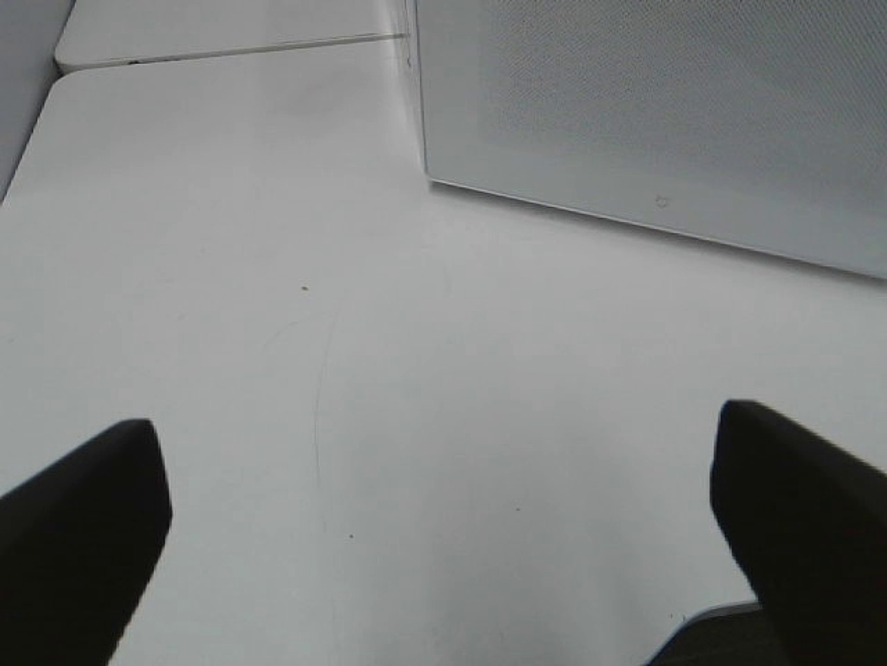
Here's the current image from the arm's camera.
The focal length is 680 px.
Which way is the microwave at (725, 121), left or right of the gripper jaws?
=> right
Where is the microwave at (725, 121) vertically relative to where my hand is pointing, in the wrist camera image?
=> up by 0.031 m
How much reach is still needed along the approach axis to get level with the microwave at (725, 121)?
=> 0.283 m
